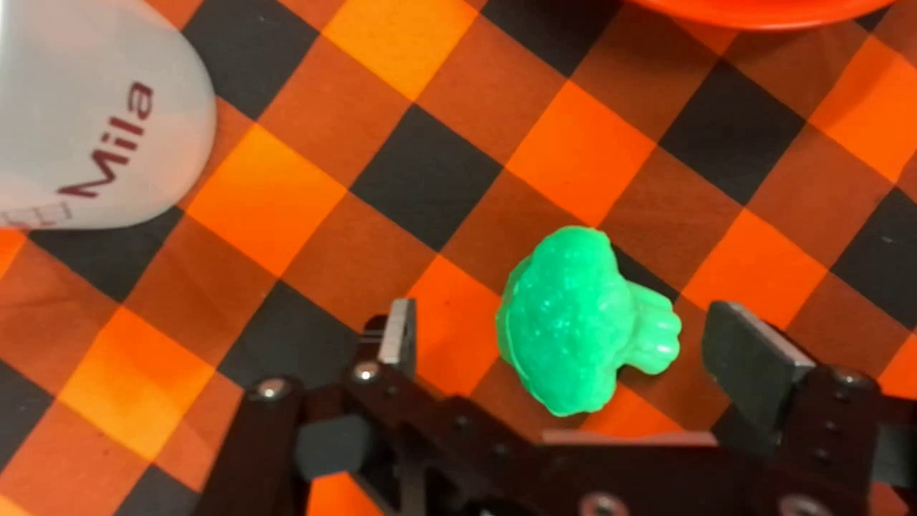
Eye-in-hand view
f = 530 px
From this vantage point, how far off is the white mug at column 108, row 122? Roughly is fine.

13 centimeters

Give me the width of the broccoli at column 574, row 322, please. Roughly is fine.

5 centimeters

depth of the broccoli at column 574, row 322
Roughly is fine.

16 centimeters

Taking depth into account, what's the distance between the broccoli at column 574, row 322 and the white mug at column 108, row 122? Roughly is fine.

14 centimeters

